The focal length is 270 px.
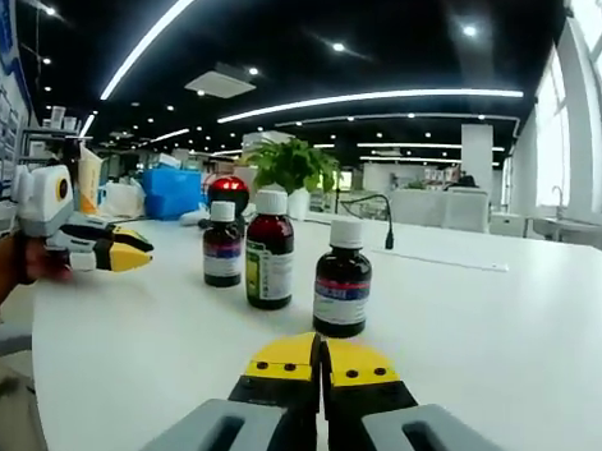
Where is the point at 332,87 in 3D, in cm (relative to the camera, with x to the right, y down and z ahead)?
(49.3, -229.2, 405.6)

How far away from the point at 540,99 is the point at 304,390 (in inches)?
184.26

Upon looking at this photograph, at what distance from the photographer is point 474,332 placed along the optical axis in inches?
8.03

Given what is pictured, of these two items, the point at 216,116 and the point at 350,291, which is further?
the point at 216,116

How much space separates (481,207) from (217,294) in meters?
1.094

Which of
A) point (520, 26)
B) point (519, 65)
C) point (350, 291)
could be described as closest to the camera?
point (350, 291)

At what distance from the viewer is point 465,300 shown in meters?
0.282

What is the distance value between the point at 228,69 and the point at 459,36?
10.850ft

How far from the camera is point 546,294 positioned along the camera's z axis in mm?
257

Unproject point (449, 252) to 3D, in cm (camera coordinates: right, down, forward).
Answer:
(33.5, 6.6, 54.8)

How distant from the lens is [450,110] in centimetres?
409.8

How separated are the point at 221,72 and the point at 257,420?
4401 mm

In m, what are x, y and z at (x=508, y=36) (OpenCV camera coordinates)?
(2.237, -2.087, 1.753)

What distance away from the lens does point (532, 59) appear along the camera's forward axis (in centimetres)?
190.7

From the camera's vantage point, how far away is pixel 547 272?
1.145 feet

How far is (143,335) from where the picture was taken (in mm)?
186

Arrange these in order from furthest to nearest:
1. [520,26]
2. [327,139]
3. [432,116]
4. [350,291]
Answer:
1. [327,139]
2. [432,116]
3. [520,26]
4. [350,291]

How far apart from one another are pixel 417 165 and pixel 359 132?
52.13 inches

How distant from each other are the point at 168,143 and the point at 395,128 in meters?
5.105

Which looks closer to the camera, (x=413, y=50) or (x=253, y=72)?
(x=413, y=50)

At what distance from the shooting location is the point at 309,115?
5083mm

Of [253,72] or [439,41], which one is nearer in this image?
[439,41]

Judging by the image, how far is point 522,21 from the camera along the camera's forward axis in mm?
1412
